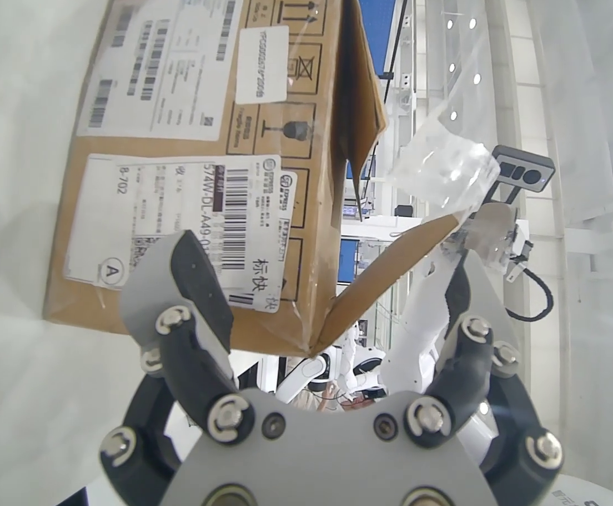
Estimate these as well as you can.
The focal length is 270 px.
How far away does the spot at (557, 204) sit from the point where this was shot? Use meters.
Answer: 6.148 meters
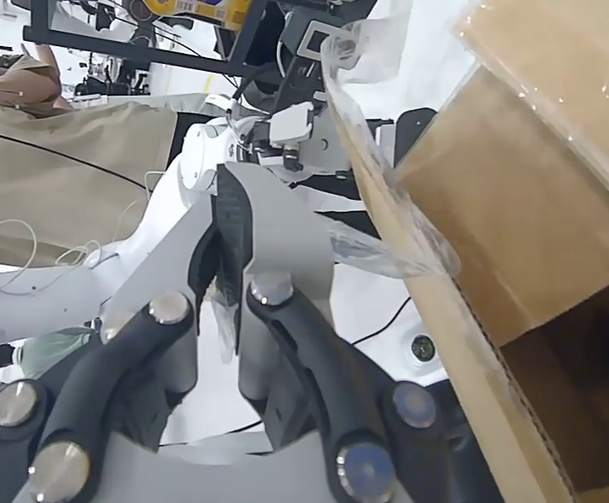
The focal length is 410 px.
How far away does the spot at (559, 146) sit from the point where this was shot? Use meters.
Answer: 0.193 meters
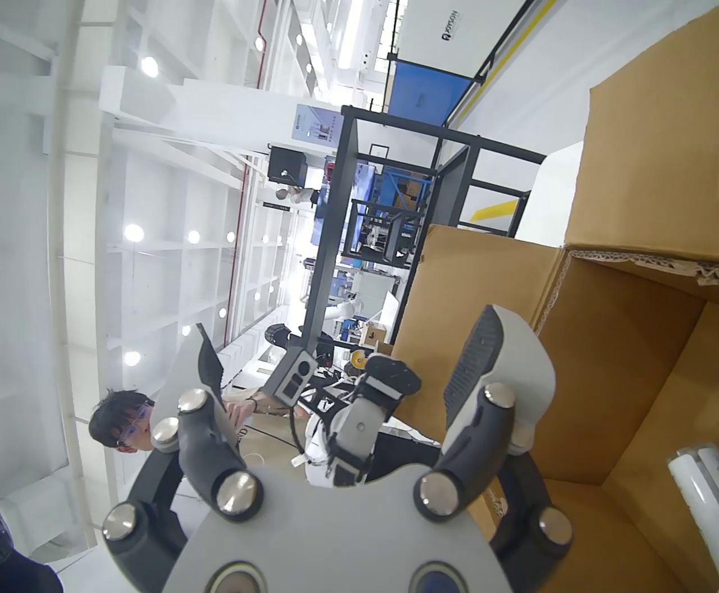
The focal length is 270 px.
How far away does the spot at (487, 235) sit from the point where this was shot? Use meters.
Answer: 0.257 meters
